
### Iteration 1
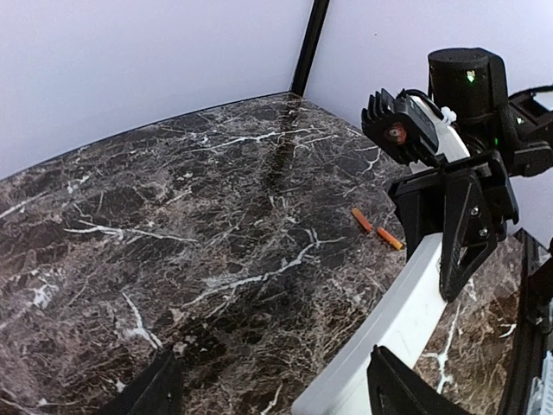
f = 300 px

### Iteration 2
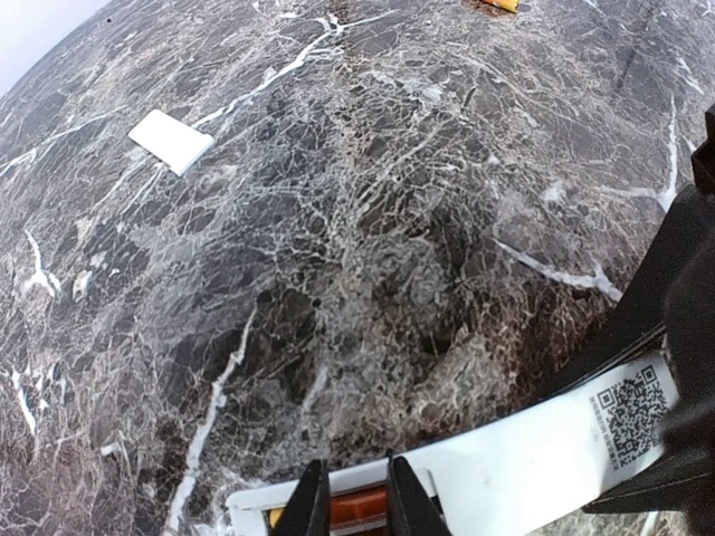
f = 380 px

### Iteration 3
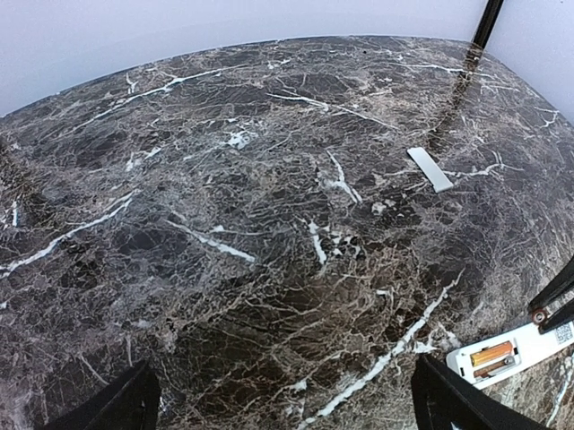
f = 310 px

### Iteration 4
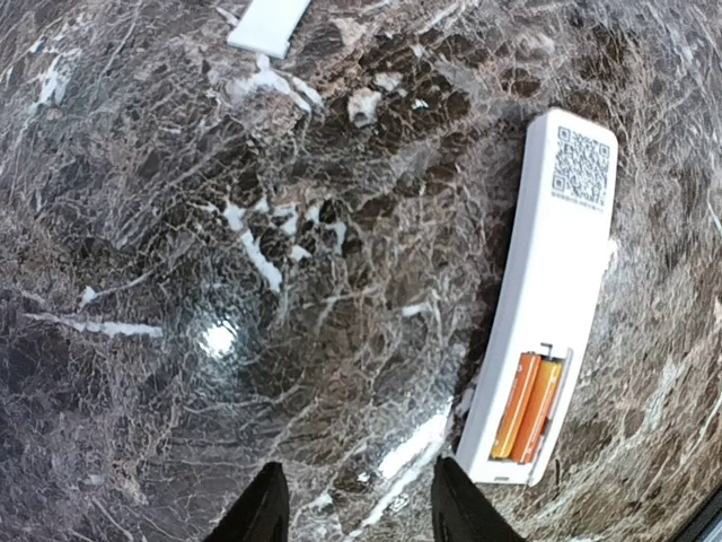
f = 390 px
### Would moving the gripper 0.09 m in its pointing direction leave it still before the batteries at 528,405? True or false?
False.

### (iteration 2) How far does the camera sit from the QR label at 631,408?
0.090 m.

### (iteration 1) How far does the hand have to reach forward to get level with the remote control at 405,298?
0.043 m.

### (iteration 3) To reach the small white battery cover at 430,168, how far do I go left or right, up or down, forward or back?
Right by 0.161 m, then up by 0.010 m, then forward by 0.238 m.

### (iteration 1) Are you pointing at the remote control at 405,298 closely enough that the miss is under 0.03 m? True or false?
False.

